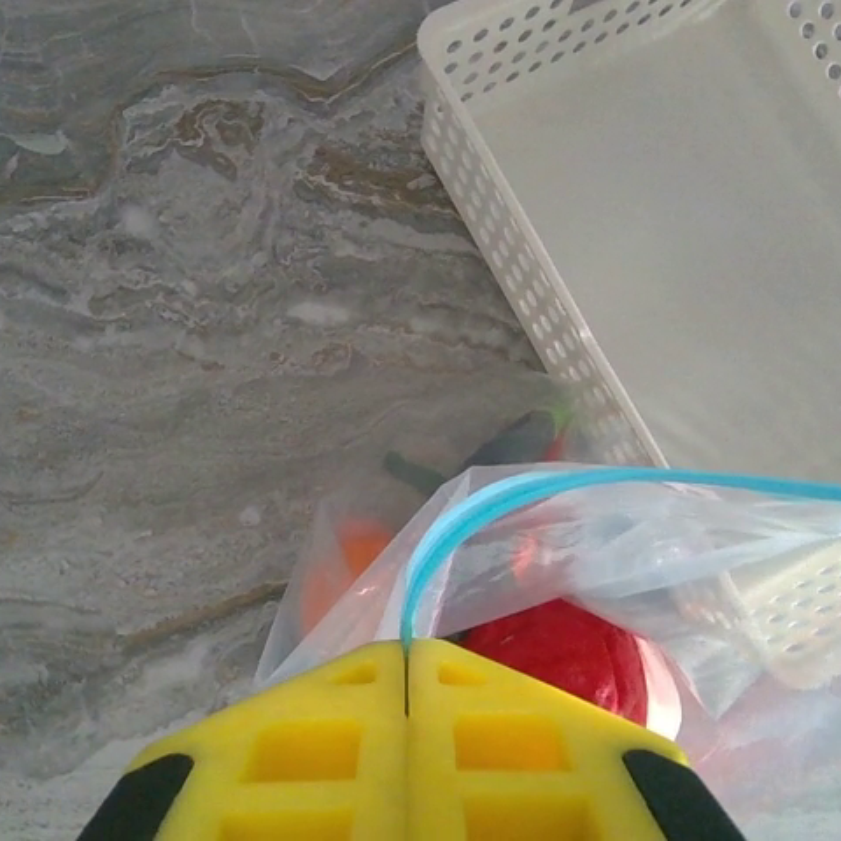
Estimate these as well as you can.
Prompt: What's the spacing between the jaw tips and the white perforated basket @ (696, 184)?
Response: Around 39.5 centimeters.

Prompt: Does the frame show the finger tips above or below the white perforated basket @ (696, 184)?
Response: Below.

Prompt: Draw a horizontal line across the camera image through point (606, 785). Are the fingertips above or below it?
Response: Above.

